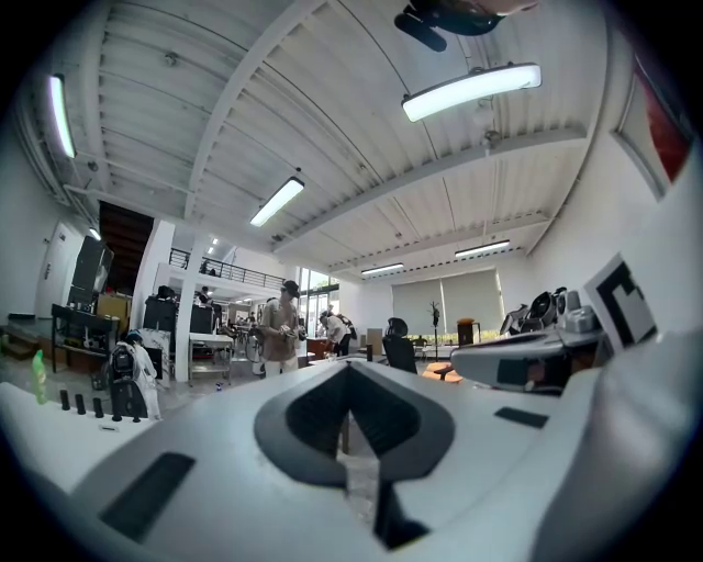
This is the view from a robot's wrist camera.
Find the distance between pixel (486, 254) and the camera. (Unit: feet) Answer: 13.7
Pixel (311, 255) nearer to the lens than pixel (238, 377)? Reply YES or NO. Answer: NO
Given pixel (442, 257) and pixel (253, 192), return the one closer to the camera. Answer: pixel (253, 192)
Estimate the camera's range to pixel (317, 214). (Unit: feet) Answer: 8.9
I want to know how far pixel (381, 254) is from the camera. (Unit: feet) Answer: 13.9
